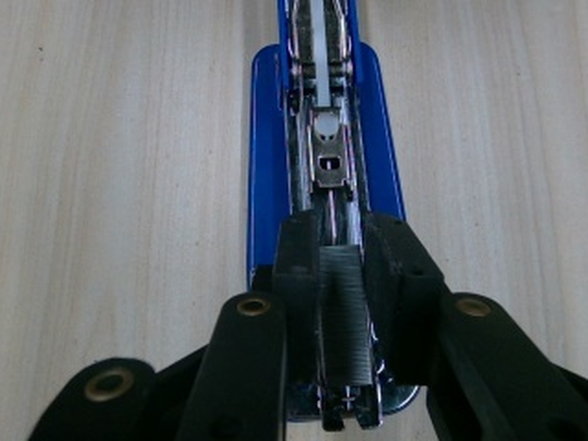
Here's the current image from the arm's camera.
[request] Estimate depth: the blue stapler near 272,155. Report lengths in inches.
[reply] 5.4 inches
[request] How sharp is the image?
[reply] The image is somewhat soft and low in resolution, but the main objects are still easy to make out.
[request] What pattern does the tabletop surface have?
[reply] It has a pale, streaky wood-grain pattern.
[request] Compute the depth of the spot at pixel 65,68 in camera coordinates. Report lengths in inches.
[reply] 6.3 inches
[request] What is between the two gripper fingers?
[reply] A strip of staples is between the fingers, at the open stapler's channel.
